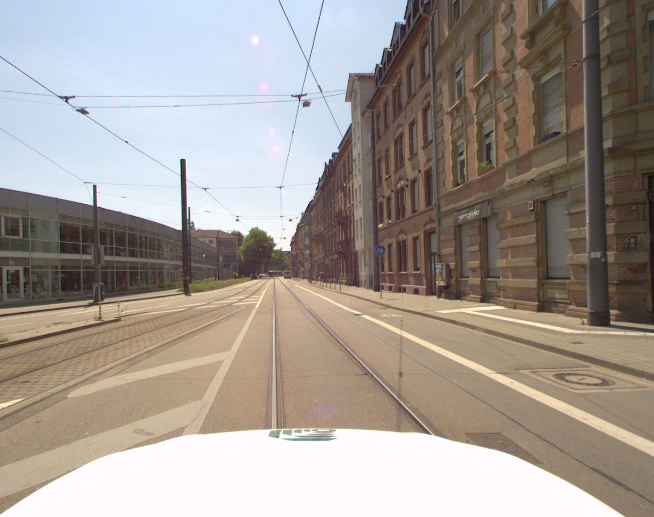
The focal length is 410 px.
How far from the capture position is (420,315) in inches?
564

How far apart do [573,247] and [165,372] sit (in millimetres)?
10691

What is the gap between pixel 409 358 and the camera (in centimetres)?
731

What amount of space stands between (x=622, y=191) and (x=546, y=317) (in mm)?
3453

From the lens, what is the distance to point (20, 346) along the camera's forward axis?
8924 millimetres

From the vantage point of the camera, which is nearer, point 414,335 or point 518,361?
point 518,361

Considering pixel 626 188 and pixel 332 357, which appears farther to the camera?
pixel 626 188

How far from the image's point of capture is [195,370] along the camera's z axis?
255 inches

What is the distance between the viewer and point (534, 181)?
13110 mm

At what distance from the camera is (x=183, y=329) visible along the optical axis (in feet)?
37.6

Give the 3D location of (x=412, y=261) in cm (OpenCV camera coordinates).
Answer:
(493, 18, 2471)

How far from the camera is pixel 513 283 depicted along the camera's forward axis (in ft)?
46.8

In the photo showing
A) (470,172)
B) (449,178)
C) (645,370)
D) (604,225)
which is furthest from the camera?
(449,178)

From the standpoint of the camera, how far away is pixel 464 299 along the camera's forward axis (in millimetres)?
17536

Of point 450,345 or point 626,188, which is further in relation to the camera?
point 626,188

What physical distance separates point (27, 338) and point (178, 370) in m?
6.13

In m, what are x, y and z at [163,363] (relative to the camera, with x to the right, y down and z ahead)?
(-2.87, 1.80, 6.94)

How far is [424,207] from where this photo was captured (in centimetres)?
2253

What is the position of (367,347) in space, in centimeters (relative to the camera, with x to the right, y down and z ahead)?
(79, 179, 835)

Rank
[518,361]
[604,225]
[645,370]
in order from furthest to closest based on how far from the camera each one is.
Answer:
[604,225] > [518,361] > [645,370]

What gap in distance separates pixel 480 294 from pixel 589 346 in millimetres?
9266

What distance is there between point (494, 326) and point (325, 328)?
4230 mm

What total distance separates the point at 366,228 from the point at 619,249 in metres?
24.9
